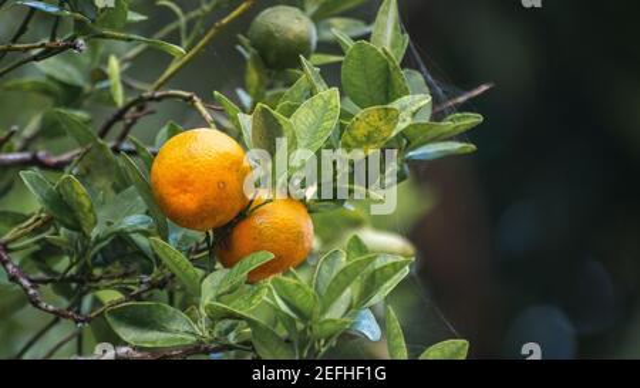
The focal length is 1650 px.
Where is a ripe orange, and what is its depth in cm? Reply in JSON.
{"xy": [201, 179], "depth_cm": 72.7}
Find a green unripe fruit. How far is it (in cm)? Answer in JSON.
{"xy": [283, 36], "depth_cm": 86.2}
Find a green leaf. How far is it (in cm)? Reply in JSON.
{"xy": [152, 324], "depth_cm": 72.8}
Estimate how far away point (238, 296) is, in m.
0.72
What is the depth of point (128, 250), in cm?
83.6
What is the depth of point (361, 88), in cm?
77.3
